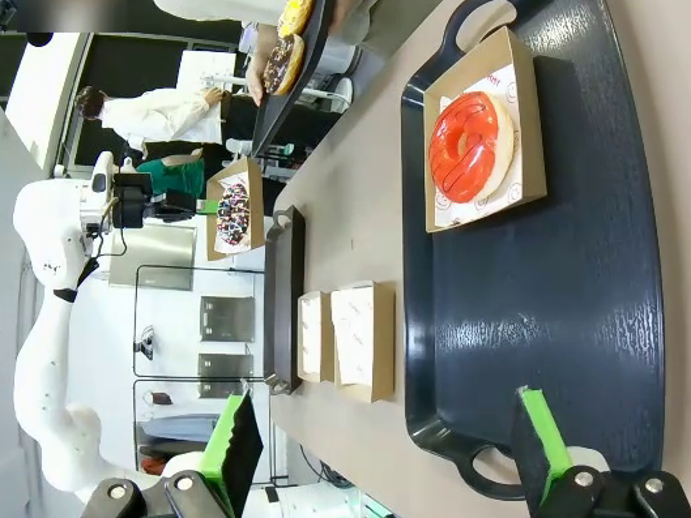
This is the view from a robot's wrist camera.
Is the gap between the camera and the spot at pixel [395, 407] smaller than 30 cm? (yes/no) no
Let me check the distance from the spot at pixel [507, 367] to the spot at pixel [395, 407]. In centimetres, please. 21.1 cm
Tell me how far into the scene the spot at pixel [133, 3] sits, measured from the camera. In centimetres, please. 385.8 cm
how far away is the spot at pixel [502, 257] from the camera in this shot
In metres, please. 0.364 m
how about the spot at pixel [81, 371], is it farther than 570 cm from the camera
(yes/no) no
